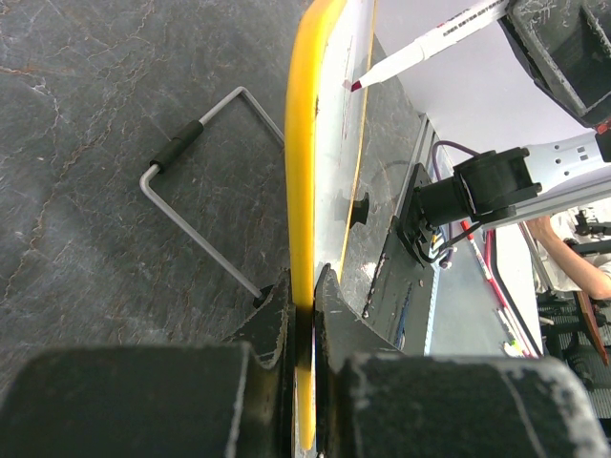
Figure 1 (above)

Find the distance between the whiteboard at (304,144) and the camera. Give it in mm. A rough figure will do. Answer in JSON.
{"answer_mm": 72}

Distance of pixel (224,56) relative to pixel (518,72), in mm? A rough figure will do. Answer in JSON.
{"answer_mm": 591}

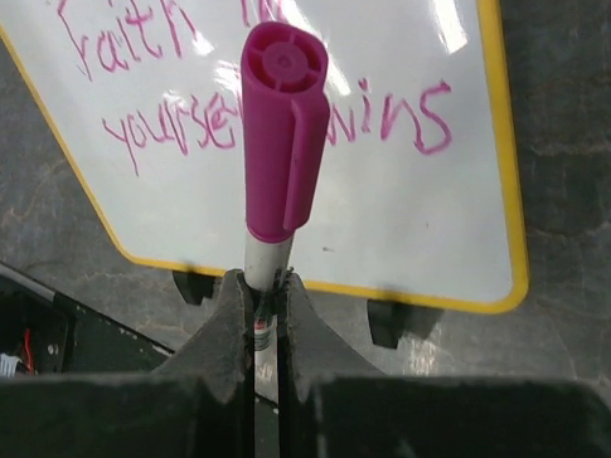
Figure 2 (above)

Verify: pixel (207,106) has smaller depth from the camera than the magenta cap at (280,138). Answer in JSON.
{"answer": false}

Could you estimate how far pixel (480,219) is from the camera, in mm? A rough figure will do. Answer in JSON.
{"answer_mm": 203}

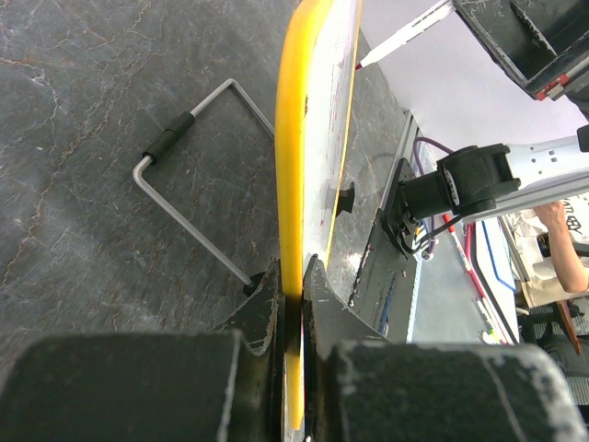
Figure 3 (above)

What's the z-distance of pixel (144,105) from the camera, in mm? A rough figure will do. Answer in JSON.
{"answer_mm": 235}

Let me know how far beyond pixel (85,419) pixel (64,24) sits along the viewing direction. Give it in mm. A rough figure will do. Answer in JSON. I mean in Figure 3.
{"answer_mm": 177}

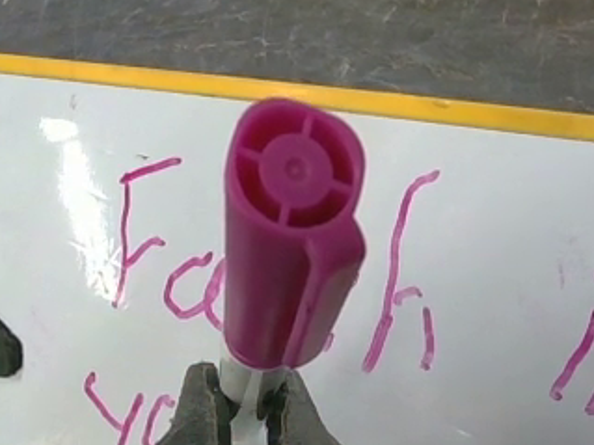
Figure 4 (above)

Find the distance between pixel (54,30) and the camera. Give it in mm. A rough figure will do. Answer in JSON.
{"answer_mm": 511}

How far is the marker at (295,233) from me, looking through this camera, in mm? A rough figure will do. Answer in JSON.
{"answer_mm": 63}

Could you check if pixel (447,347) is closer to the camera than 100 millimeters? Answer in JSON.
{"answer": false}

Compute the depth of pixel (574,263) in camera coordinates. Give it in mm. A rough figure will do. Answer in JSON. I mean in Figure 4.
{"answer_mm": 172}

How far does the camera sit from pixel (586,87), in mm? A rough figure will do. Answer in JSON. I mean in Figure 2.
{"answer_mm": 232}

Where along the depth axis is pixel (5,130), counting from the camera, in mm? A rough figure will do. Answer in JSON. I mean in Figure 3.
{"answer_mm": 169}

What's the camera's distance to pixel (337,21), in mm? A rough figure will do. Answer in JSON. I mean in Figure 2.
{"answer_mm": 185}

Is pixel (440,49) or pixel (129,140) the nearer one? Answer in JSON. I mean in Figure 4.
{"answer": "pixel (129,140)"}

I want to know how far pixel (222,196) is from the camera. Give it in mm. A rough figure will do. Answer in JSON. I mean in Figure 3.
{"answer_mm": 267}

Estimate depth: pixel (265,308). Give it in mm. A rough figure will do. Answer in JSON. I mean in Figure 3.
{"answer_mm": 93}

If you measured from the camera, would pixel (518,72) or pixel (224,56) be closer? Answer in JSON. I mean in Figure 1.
{"answer": "pixel (224,56)"}

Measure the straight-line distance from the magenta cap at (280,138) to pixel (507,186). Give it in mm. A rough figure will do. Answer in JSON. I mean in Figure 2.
{"answer_mm": 142}

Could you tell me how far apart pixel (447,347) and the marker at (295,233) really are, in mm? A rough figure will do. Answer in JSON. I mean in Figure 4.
{"answer_mm": 131}

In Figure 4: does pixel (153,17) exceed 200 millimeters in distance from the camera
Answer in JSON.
{"answer": true}

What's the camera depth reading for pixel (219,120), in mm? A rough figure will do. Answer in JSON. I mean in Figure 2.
{"answer_mm": 245}

